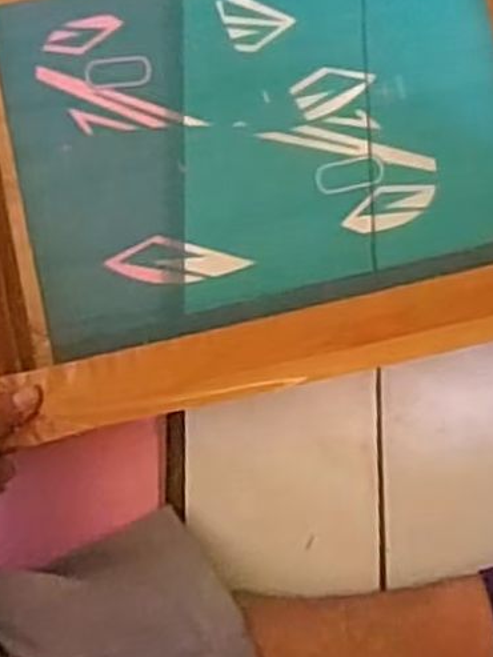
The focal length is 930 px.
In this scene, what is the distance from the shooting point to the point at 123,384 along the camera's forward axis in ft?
2.004

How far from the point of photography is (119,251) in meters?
0.659

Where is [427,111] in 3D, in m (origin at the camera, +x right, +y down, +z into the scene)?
(0.127, -0.152, 0.632)

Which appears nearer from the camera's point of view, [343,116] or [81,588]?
[81,588]

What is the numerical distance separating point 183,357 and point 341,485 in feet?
0.449

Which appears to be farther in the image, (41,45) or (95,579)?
(41,45)

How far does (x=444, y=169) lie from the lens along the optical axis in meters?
0.629

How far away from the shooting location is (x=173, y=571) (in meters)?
0.589

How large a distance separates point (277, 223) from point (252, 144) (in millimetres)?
59

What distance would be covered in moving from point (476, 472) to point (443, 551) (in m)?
0.055

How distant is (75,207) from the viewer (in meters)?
0.661

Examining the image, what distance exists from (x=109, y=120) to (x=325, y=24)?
169mm

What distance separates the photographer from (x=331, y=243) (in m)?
0.640

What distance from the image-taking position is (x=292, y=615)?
0.566 meters

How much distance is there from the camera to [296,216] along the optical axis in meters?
0.642

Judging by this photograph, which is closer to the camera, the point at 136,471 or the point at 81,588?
the point at 81,588

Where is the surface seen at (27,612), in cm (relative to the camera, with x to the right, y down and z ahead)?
(-12.3, 15.9, 55.3)

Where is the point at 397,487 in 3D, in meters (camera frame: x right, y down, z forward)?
(0.102, 0.105, 0.625)

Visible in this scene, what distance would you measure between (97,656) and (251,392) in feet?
0.612

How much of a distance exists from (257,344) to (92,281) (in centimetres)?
12.9

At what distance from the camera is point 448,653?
55.1cm
